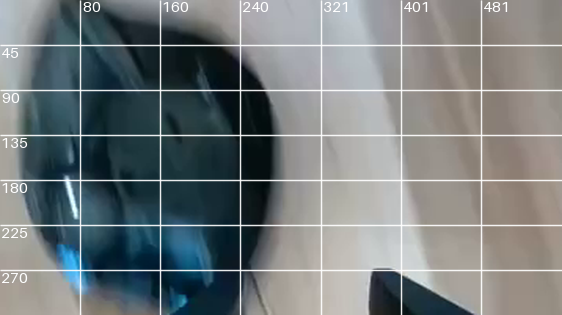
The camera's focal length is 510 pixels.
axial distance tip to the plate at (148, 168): 5 cm
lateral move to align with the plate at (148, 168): left: 5 cm
